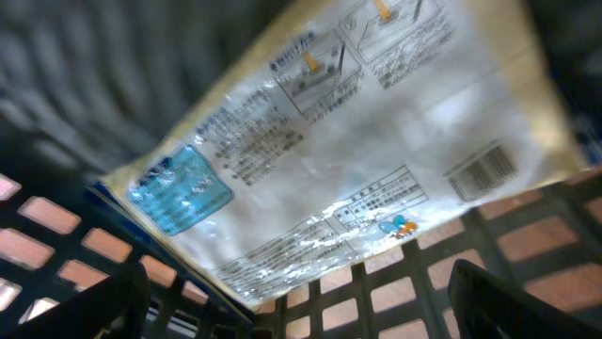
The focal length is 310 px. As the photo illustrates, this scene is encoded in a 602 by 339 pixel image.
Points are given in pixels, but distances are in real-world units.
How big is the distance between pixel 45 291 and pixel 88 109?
97 mm

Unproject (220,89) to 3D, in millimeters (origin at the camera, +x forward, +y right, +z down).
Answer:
(135, -36, -35)

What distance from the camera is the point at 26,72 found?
147mm

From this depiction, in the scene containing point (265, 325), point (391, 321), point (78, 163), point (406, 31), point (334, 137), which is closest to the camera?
point (406, 31)

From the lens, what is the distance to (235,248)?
171mm

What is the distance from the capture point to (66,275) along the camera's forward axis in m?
0.166

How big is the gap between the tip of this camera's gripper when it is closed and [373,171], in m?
0.063

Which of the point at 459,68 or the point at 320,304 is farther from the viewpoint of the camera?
the point at 320,304

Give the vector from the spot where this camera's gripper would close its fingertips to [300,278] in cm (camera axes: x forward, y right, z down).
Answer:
(8.4, 0.0, 3.0)

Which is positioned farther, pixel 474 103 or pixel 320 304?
pixel 320 304

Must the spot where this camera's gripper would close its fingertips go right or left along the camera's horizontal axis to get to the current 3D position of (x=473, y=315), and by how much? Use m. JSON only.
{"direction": "right", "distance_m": 0.048}

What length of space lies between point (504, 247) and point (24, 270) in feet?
0.772

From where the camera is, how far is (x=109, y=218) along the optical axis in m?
0.191

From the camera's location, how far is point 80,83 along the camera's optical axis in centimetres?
14.9

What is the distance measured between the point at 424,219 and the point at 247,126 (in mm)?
94

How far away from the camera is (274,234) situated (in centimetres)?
16.3

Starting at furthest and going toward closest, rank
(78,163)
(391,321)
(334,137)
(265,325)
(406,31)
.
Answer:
(265,325)
(78,163)
(391,321)
(334,137)
(406,31)

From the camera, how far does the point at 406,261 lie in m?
0.164

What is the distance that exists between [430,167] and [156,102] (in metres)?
0.133

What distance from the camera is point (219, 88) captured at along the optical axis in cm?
13.5

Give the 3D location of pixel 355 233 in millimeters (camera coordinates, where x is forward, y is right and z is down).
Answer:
(155, 27, 32)

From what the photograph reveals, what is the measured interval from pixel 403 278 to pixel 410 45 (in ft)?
0.378

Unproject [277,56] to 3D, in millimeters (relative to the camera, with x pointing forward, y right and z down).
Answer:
(124, -10, -46)

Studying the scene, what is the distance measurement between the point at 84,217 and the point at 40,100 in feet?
0.229

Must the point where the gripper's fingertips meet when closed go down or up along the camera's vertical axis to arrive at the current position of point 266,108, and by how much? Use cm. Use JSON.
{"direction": "up", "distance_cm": 6.0}

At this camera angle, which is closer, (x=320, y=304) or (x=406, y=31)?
(x=406, y=31)

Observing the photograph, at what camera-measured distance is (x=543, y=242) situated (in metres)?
0.130
